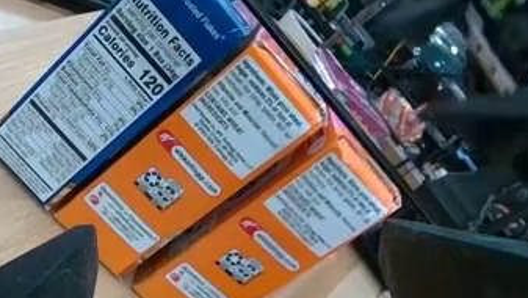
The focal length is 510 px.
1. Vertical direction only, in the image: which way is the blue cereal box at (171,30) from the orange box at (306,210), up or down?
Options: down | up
up
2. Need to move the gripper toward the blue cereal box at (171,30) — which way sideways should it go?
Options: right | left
left
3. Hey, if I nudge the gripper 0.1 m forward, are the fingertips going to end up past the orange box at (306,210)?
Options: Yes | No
Yes
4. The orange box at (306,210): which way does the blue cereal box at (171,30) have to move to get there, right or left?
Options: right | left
right
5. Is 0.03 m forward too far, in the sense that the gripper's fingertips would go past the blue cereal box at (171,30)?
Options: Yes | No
No
